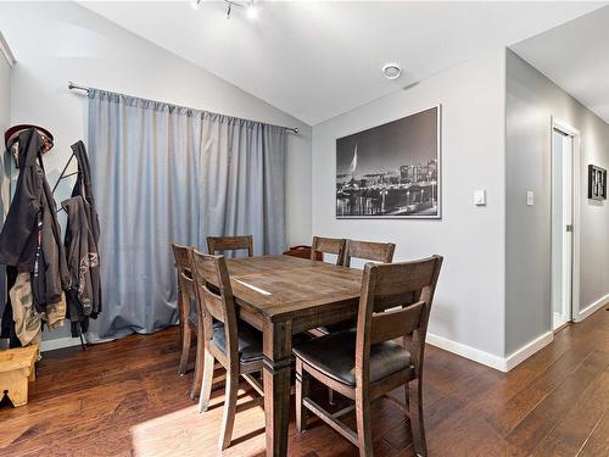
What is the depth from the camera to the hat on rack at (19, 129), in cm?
216.6
